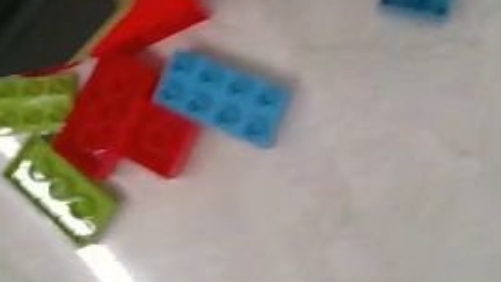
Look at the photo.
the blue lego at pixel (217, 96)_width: 0.030 metres
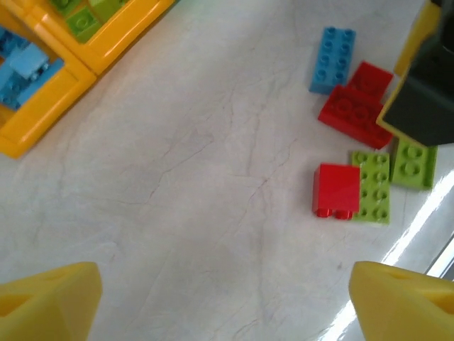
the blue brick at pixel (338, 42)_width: 0.031 metres
